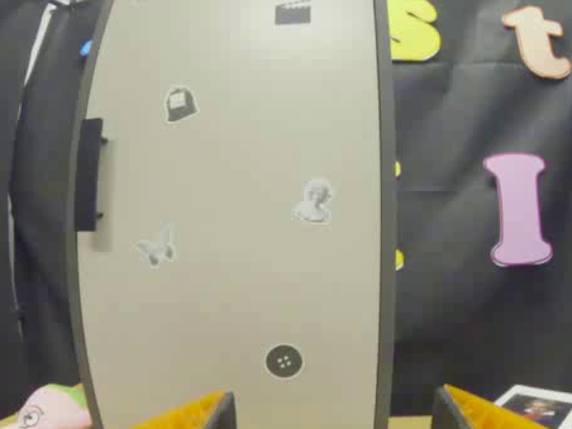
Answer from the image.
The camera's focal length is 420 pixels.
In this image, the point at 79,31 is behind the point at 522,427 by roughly 103 cm.
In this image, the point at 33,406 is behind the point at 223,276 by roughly 17 cm.
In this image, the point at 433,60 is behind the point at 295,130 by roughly 55 cm.
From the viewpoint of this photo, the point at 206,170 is 44 cm away.
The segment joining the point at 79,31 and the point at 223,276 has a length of 123 cm.
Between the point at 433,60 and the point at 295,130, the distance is 76 cm.
